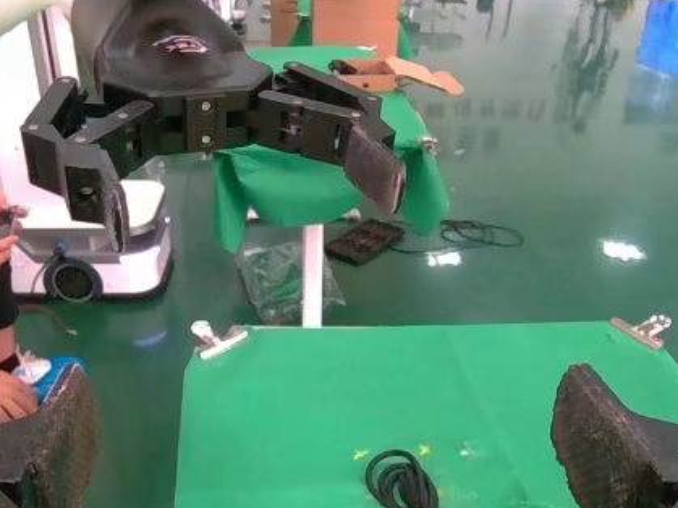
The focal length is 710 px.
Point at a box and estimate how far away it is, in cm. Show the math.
Position in the image: (355, 8)
Edges: (313, 18), (398, 18)
Span in pixels = 398 - 313 = 85 px
True span ≈ 29.8 cm
Distance = focal length · true span / span in pixels = 710 · 29.8 / 85 = 248.9 cm
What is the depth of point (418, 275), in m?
2.25
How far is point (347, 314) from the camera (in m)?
2.07
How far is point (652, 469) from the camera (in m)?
0.11
